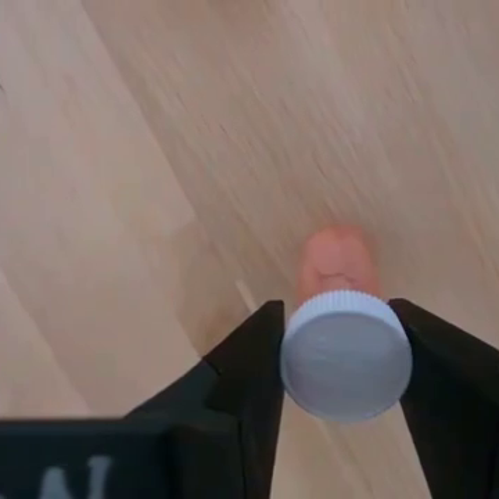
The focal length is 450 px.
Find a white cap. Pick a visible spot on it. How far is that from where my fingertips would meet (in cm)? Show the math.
Where the fingertips would meet: at (338, 326), depth ≈ 10.9 cm
White cap: at (345, 352), depth ≈ 8.4 cm
Ahead = object depth - fingertip depth = 8.4 - 10.9 = -2.5 cm
Right of the fingertips ≈ -0.1 cm
Down from the fingertips ≈ 0.1 cm
Straight-line distance = √(ahead² + right² + down²) = √((-2.5)² + (-0.1)² + 0.1²) = 2.5 cm
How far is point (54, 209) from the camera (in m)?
0.30
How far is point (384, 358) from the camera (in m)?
0.09
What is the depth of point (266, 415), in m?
0.08
